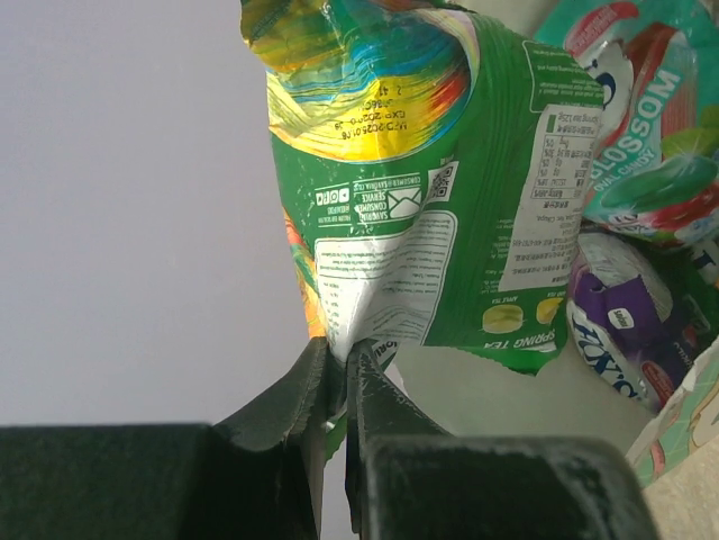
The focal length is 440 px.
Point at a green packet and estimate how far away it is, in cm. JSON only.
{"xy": [435, 132], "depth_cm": 11.0}
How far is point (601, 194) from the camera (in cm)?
22.5
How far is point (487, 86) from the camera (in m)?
0.111
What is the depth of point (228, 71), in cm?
41.7
